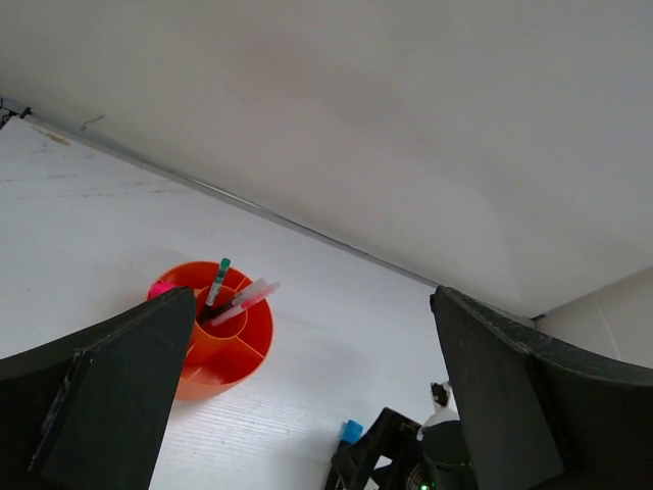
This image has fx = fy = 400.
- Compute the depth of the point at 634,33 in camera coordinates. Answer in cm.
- 45.1 cm
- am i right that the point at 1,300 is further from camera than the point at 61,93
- No
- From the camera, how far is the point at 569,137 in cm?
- 56.4 cm
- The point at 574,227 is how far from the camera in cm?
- 72.2 cm
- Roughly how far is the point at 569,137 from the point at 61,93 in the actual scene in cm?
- 71.4 cm
